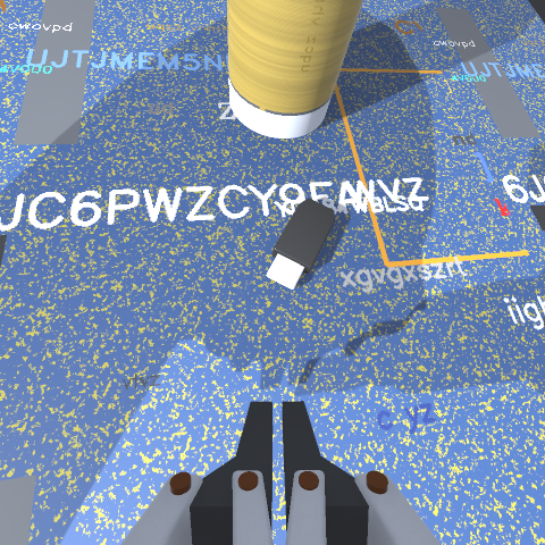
how to center the jaws on the plug? left or right, up or down, how much
(a) right 1.1 centimeters, up 5.6 centimeters
(b) right 1.1 centimeters, down 5.6 centimeters
(a) right 1.1 centimeters, up 5.6 centimeters
For a straight-on approach to pixel (262, 92), what lateral and vertical repositioning does the gripper need first?
(a) left 0.7 centimeters, down 12.7 centimeters
(b) left 0.7 centimeters, up 12.7 centimeters
(b) left 0.7 centimeters, up 12.7 centimeters
What translation of the gripper, in its own frame, lands the fingertips on pixel (114, 74)?
(a) right 9.4 centimeters, up 15.0 centimeters, forward 9.3 centimeters
(b) left 9.4 centimeters, up 15.0 centimeters, forward 9.3 centimeters
(c) left 9.4 centimeters, down 15.0 centimeters, forward 9.3 centimeters
(d) right 9.4 centimeters, down 15.0 centimeters, forward 9.3 centimeters
(b) left 9.4 centimeters, up 15.0 centimeters, forward 9.3 centimeters
Determine the axial distance between the fingertips and the plug.
(a) 4.3 centimeters
(b) 9.1 centimeters
(a) 4.3 centimeters
For the next grasp on pixel (58, 66), shift left or shift right?
(a) right
(b) left
(b) left
